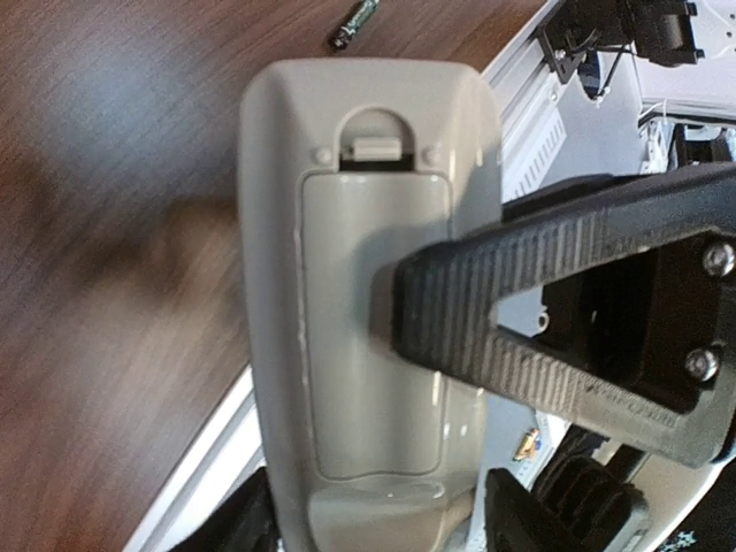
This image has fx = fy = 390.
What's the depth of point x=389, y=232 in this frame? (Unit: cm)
6.1cm
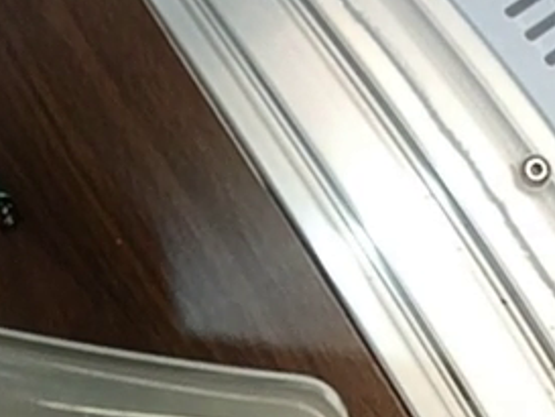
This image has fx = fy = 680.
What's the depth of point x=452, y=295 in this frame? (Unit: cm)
21.2cm
